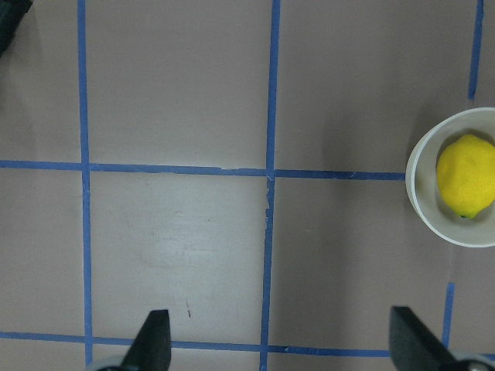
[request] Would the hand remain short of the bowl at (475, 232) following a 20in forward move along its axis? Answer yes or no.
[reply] No
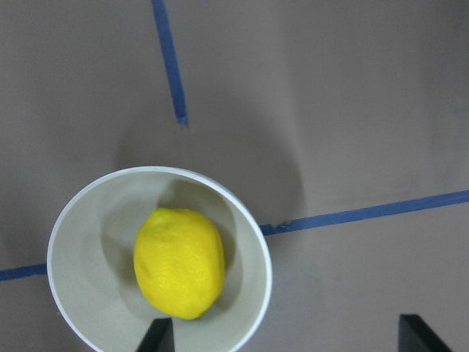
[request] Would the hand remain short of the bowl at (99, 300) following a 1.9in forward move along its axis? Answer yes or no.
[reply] Yes
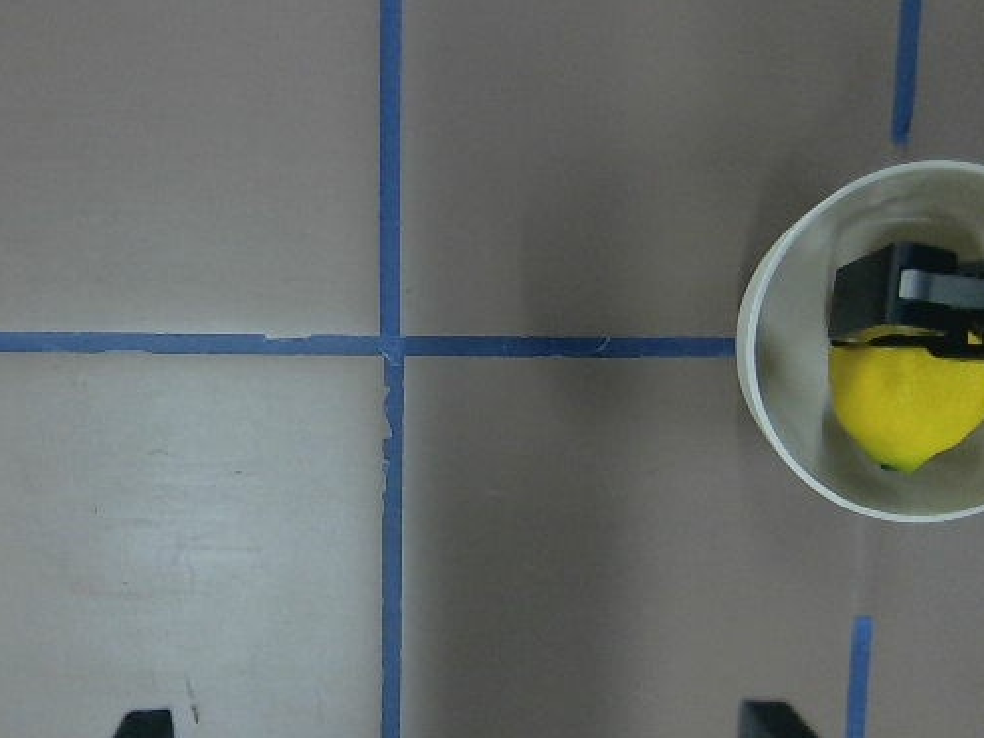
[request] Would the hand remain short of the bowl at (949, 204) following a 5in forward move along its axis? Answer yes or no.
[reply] Yes
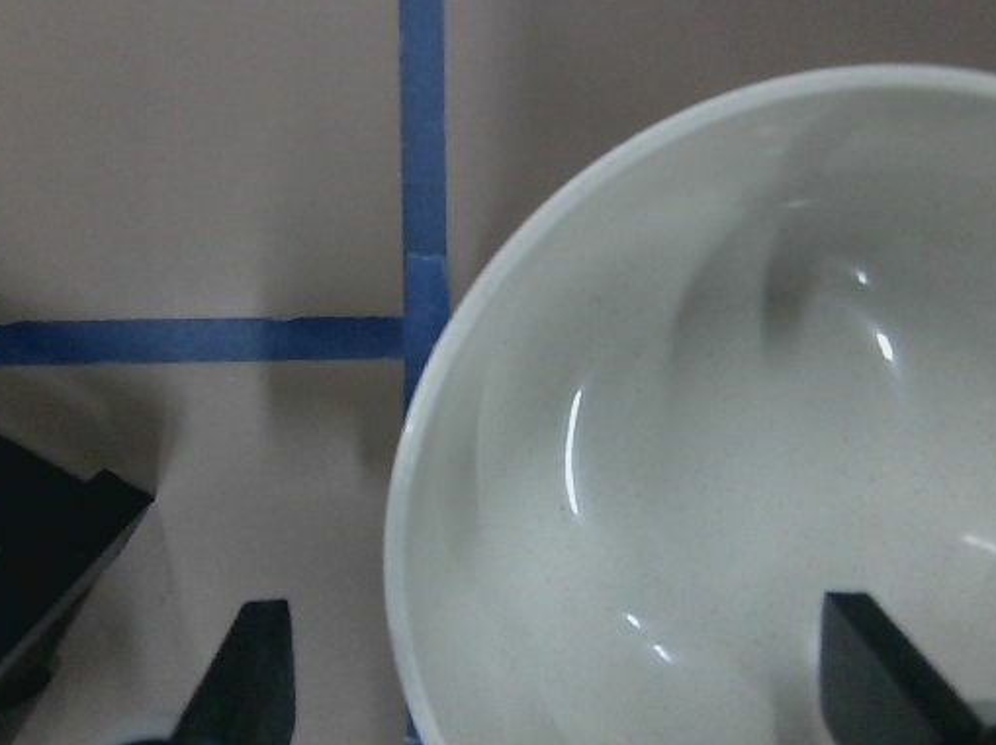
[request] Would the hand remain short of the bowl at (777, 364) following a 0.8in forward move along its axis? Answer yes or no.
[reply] Yes
